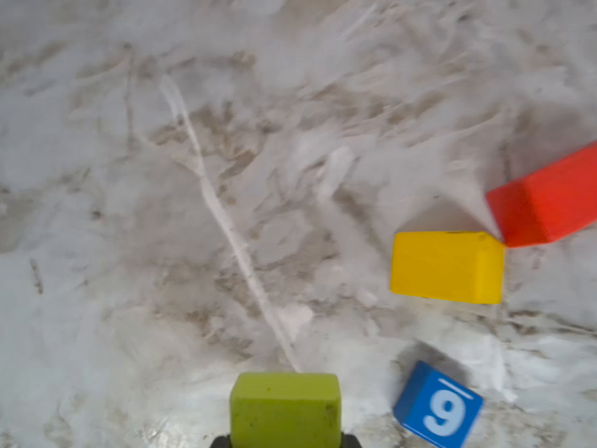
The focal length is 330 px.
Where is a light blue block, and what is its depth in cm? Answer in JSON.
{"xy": [437, 406], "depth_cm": 15.6}
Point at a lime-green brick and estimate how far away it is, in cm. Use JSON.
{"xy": [284, 406], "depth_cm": 8.7}
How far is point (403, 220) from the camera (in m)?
0.172
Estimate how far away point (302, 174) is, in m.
0.171
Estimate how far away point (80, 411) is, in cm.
16.8
